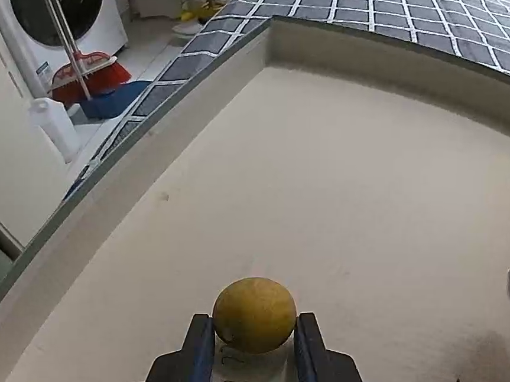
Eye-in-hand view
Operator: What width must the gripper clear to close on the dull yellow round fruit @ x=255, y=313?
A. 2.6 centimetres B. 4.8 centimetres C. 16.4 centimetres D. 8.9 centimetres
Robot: A
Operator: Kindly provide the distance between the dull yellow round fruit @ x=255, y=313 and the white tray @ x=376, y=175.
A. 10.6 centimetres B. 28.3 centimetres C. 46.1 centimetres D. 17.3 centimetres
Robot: A
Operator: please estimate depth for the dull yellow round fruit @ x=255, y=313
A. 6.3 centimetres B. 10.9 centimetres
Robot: B
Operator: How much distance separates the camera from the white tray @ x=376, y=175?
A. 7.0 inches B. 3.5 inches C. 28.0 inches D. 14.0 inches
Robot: A
